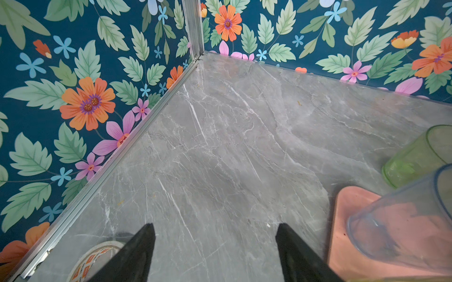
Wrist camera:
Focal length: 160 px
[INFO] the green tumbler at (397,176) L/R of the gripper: right
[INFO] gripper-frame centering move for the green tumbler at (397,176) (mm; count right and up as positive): (299, -75)
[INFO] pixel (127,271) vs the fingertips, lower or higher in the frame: lower
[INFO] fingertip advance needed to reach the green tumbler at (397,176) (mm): 143
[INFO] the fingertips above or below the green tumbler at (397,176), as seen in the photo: below
